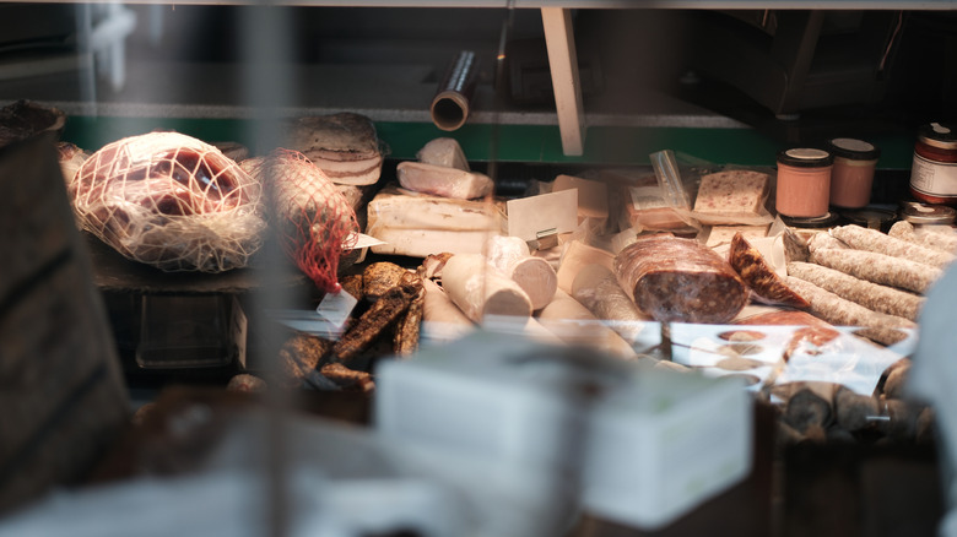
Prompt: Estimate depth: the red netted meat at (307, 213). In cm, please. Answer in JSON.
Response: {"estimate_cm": 188}

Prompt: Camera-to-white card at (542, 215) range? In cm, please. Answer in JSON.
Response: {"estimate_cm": 191}

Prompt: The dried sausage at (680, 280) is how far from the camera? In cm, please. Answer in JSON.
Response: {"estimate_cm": 169}

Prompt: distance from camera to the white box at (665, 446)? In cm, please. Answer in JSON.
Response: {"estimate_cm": 107}

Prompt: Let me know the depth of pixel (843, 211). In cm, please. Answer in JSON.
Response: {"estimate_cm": 200}

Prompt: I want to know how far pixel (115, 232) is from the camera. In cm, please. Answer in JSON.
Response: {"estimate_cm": 180}

